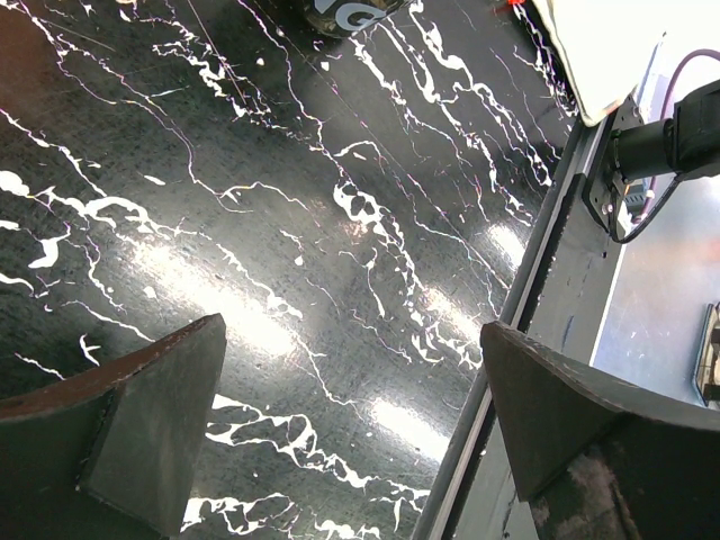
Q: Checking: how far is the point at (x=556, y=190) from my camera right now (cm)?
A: 47.9 centimeters
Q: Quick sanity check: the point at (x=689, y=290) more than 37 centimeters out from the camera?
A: yes
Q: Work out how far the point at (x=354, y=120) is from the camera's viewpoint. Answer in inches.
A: 12.4 inches
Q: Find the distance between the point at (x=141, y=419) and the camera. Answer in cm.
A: 9.1 centimeters
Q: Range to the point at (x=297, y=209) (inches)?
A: 11.2 inches
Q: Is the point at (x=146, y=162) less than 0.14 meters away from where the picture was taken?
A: no
